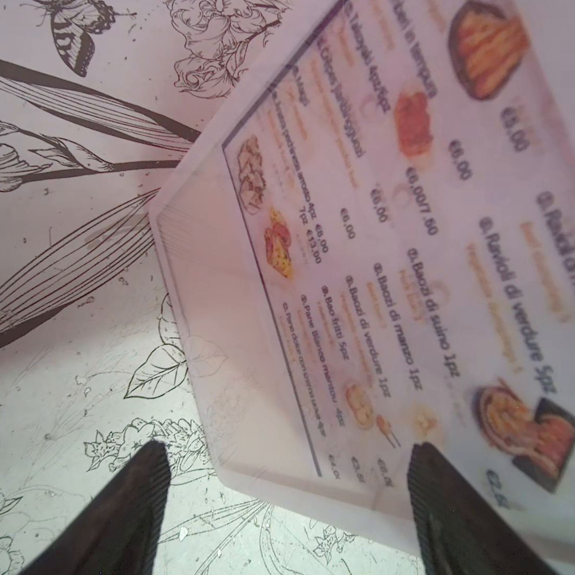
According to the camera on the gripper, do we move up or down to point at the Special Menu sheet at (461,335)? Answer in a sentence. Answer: It's up.
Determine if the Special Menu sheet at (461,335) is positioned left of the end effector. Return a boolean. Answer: false
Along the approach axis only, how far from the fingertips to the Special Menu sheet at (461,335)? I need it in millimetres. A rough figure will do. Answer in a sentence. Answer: That'd be 7 millimeters.
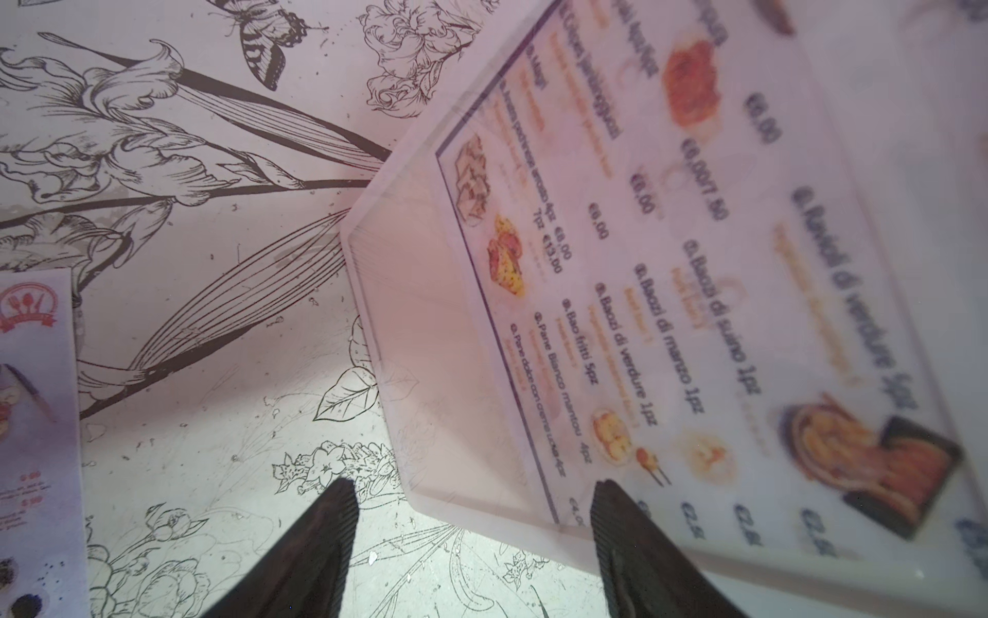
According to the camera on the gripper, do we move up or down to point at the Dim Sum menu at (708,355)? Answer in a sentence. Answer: It's up.
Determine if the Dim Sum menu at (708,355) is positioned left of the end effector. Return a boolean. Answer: false
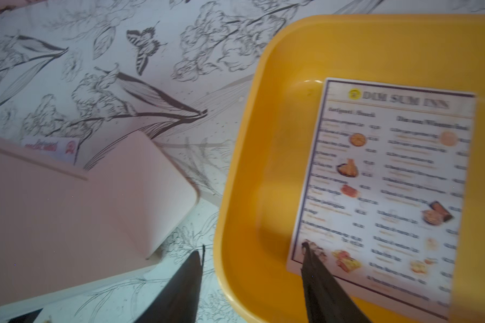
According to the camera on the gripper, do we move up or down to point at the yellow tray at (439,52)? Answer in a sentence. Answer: It's up.
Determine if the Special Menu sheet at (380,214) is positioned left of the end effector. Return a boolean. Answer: false
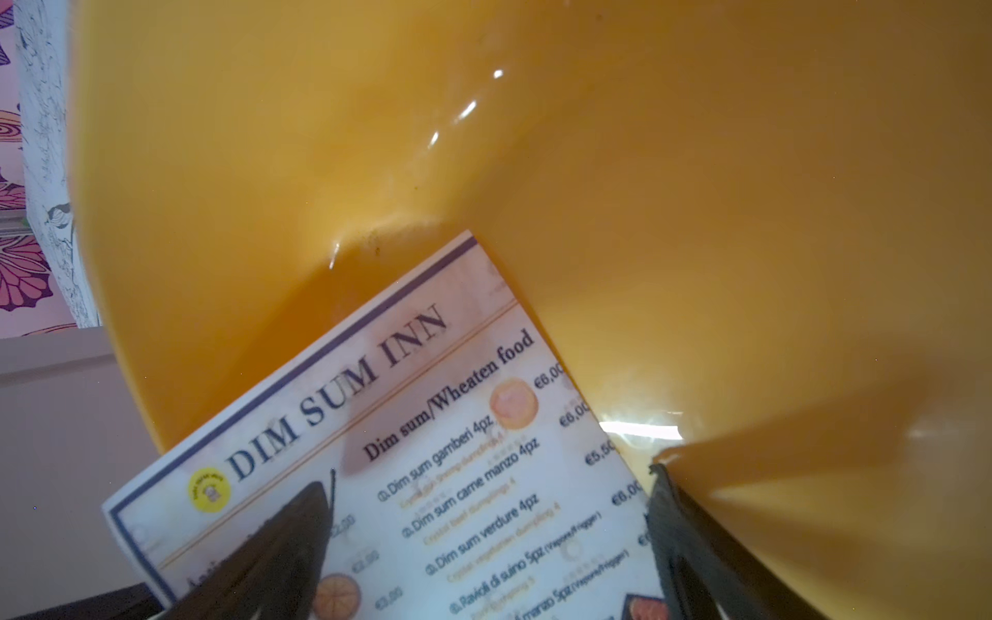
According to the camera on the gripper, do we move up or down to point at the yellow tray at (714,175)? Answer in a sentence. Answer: It's up.
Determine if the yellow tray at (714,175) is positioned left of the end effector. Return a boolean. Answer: false
